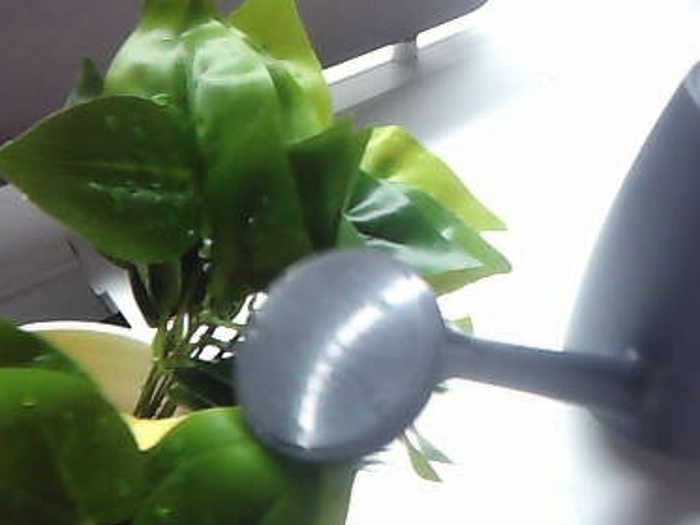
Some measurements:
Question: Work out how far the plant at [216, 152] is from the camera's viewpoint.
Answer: 25.6cm

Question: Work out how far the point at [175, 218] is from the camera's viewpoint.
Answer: 25.2cm

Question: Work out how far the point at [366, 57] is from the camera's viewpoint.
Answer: 72.0cm

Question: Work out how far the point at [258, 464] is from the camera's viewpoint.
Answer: 19.0cm

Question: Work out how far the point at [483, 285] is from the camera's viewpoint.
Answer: 54.1cm

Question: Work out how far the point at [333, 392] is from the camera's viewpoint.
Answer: 19.8cm

